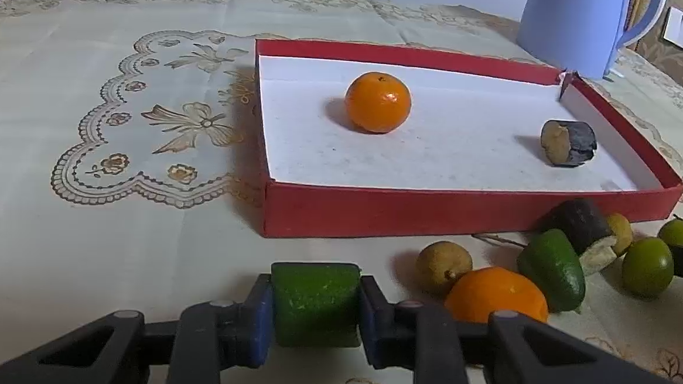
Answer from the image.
(1) The whole orange near (378, 102) wider than 0.03 metres? Write 1 for yes and 0 for no.
Solution: 1
(2) Which side of the image would the blue kettle near (573, 20) move toward on its way to the whole orange near (378, 102), the left or the right?
Solution: left
(3) Quick one: in the image, is the blue kettle near (573, 20) down or up from the whole orange near (378, 102)?
Solution: up
(4) Moving the whole orange near (378, 102) so it sits at the blue kettle near (573, 20): farther from the camera, or closer to the camera?
Solution: farther
